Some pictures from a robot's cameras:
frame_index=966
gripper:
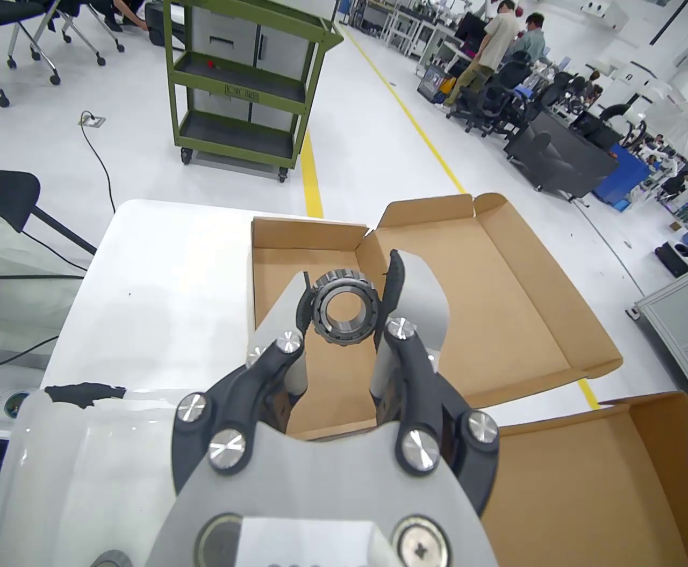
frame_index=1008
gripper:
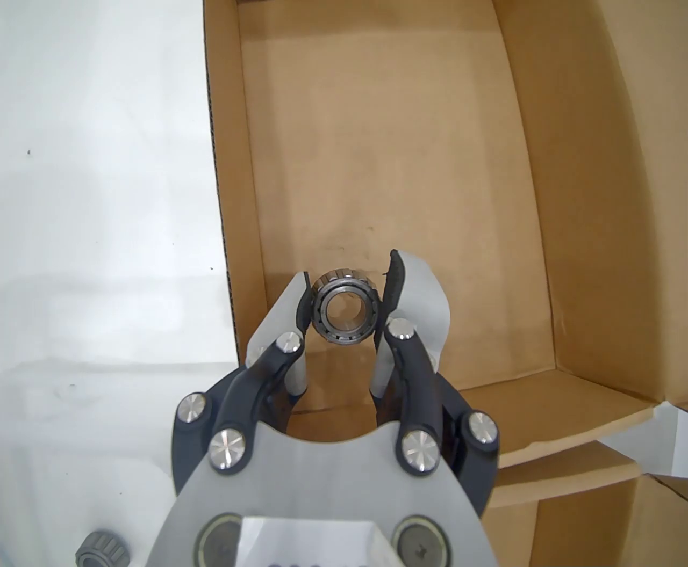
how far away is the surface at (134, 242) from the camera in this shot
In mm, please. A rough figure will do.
174
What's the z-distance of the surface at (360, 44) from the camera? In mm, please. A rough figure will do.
177
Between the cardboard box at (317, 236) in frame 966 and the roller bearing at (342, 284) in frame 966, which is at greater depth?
cardboard box
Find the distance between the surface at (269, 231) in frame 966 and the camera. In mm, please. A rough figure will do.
437
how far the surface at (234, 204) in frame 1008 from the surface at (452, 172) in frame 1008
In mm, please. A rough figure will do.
146
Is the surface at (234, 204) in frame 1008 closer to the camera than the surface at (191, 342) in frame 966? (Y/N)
Y
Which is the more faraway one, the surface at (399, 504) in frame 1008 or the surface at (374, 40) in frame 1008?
surface at (374, 40) in frame 1008
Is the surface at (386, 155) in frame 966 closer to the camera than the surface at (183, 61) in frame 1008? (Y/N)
N
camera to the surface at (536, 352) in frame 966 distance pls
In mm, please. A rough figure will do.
347
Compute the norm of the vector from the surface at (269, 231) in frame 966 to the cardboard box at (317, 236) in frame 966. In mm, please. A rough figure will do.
85
